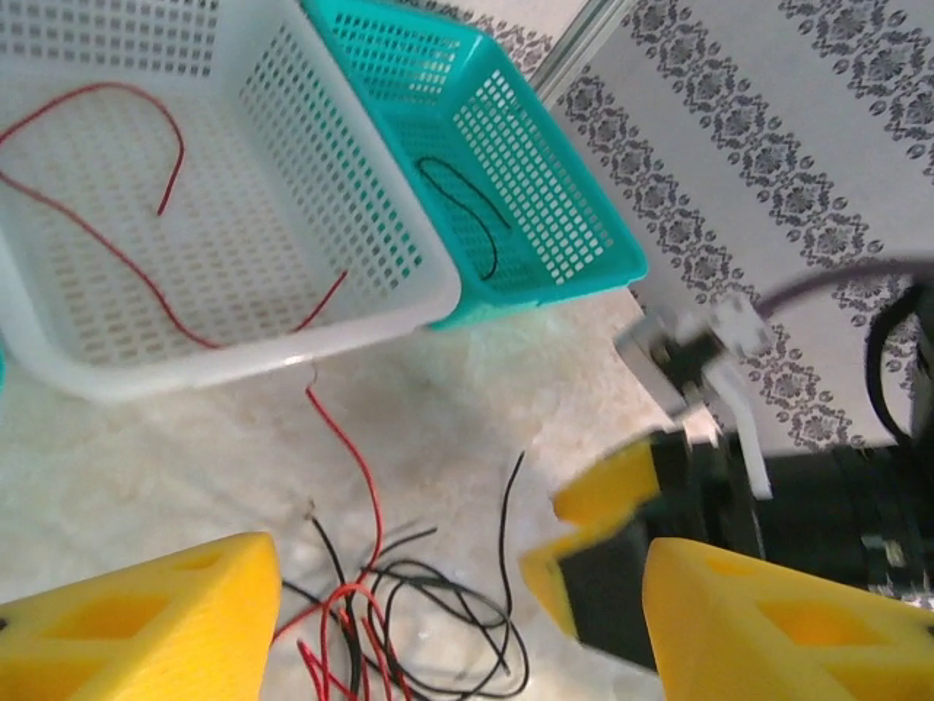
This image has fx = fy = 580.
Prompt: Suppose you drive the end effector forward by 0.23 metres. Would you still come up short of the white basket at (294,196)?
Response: Yep

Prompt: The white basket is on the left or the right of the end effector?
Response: left

